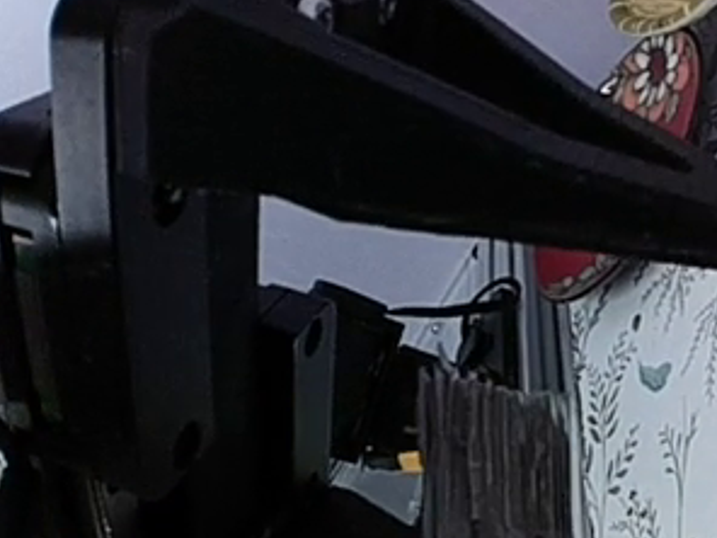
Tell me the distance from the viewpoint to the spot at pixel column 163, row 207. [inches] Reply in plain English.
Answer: The distance between the lens and the spot at pixel column 163, row 207 is 4.0 in.
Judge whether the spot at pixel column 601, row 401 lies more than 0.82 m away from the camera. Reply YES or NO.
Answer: NO
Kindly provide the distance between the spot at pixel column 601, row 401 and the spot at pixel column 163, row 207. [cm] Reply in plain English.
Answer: The spot at pixel column 601, row 401 and the spot at pixel column 163, row 207 are 29.8 cm apart.
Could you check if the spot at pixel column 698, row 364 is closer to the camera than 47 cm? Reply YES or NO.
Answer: YES
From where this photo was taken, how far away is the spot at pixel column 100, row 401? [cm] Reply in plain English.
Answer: Measured from the camera, the spot at pixel column 100, row 401 is 10.9 cm away.
